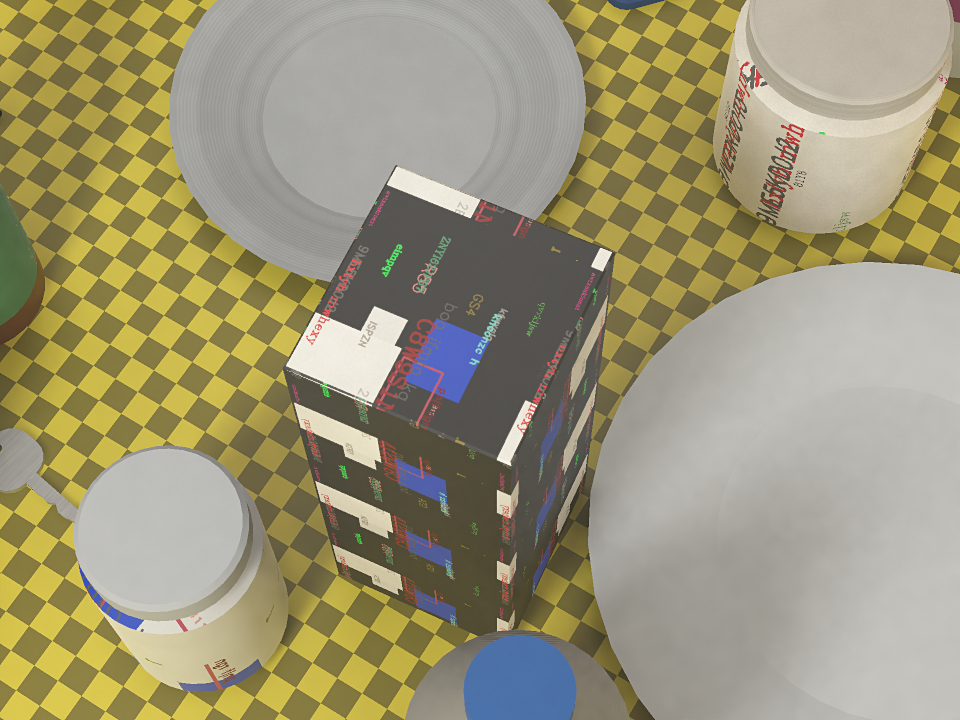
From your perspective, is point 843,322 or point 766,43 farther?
point 843,322

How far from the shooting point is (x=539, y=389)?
510mm

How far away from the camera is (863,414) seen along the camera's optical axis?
720 millimetres

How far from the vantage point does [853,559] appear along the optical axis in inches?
27.34

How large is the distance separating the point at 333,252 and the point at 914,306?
0.25m

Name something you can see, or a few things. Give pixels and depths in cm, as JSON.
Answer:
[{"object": "jar", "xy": [182, 567], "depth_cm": 58.7}, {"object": "box", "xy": [452, 399], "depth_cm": 50.9}]

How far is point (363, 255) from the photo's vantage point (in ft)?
1.74

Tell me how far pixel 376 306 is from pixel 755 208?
280mm

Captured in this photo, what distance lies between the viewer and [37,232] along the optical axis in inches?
30.08

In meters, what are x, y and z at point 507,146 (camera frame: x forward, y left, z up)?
(0.771, -0.012, 0.095)

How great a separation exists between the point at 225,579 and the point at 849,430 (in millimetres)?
275

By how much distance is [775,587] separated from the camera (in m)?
0.69

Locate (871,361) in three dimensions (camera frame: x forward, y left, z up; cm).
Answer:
(72.7, -16.3, -0.1)

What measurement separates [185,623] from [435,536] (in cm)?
9.1

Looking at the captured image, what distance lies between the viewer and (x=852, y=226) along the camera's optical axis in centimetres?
75.3

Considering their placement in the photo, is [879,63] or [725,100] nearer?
[879,63]

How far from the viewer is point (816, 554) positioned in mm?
695

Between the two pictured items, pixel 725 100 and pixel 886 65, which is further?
pixel 725 100
